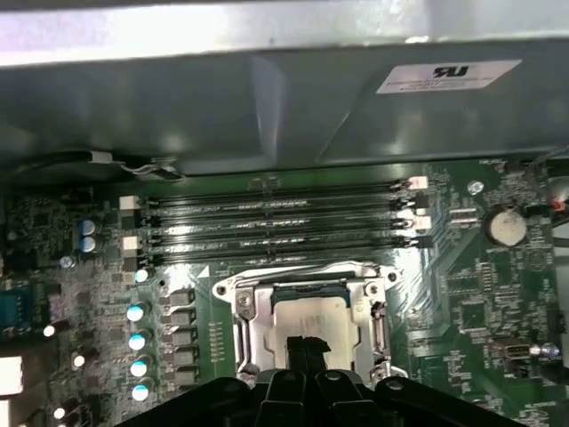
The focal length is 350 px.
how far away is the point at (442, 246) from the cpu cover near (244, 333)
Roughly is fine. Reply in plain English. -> The cpu cover near (244, 333) and the point at (442, 246) sit about 12 cm from each other.
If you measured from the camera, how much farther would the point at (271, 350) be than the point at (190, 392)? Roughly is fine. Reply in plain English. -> The front-to-back separation from the point at (190, 392) back to the point at (271, 350) is 8 cm.
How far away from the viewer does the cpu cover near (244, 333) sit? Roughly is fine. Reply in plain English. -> The distance from the camera to the cpu cover near (244, 333) is 19 cm.
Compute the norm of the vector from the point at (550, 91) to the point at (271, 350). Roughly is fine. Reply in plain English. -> The actual distance between the point at (550, 91) and the point at (271, 350) is close to 16 cm.
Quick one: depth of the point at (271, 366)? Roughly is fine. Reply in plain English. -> The point at (271, 366) appears at a camera distance of 19 cm.
